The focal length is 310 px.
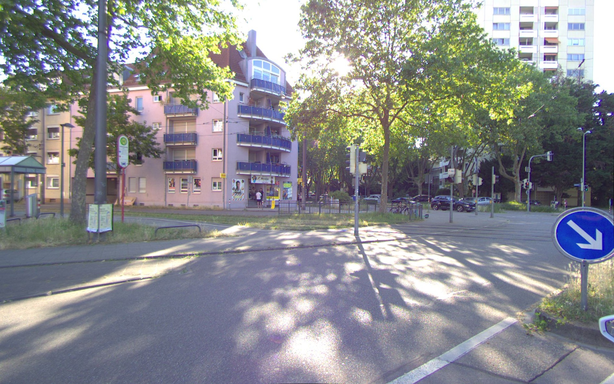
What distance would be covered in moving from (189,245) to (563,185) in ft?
186

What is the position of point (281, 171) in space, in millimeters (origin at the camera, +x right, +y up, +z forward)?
(-2996, 2428, 34299)

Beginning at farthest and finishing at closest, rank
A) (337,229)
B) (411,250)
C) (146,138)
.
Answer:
(146,138) > (337,229) > (411,250)

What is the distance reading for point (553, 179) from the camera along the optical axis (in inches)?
1920

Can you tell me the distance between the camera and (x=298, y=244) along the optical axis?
9652 millimetres

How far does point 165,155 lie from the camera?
32.3 meters

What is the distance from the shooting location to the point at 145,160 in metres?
33.1

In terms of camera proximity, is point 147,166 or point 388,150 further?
point 147,166

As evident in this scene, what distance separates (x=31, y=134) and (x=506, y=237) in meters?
49.1

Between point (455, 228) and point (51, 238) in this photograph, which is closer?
point (51, 238)

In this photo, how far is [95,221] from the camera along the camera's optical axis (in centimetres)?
995

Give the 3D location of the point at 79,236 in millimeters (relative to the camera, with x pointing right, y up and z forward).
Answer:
(-7539, -1320, 10335)

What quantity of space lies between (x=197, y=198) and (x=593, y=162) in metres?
52.8

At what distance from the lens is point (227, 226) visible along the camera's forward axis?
14.0 metres

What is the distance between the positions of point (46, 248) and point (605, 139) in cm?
6059

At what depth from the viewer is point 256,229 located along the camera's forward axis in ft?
43.3

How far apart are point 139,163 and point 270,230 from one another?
86.1 feet

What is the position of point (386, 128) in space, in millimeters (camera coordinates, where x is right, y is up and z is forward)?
(5804, 4766, 23722)

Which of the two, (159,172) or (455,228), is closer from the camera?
(455,228)

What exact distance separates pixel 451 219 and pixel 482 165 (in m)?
41.9

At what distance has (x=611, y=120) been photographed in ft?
150

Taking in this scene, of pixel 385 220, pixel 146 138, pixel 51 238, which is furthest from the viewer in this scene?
pixel 146 138

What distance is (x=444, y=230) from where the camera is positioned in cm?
1353
